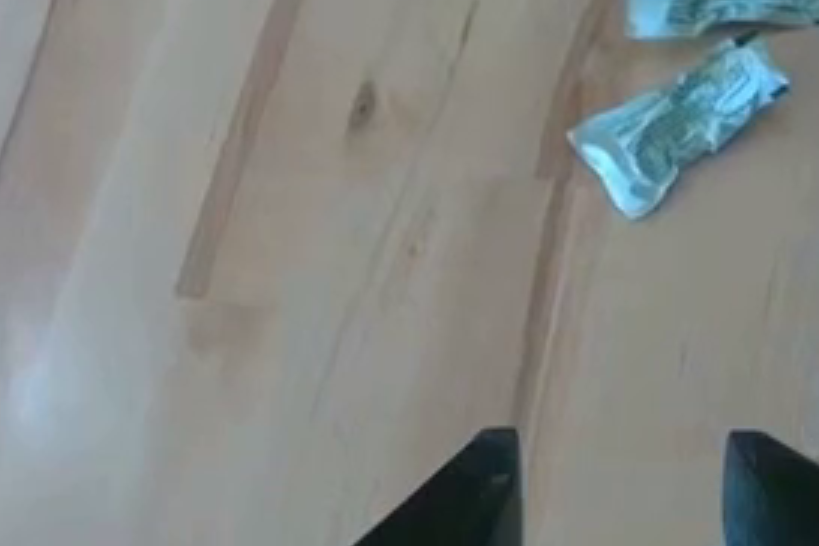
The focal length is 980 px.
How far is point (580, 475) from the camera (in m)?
0.24
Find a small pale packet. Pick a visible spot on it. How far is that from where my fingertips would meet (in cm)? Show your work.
Where the fingertips would meet: pixel (626, 472), depth ≈ 11.0 cm
Small pale packet: pixel (679, 124), depth ≈ 25.5 cm
Ahead = object depth − fingertip depth = 25.5 − 11.0 = 14.5 cm
Right of the fingertips ≈ 2.7 cm
Down from the fingertips ≈ -6.6 cm
Straight-line distance = √(ahead² + right² + down²) = √(14.5² + 2.7² + (-6.6)²) = 16.2 cm
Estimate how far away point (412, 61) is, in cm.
29.6
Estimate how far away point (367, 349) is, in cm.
26.8
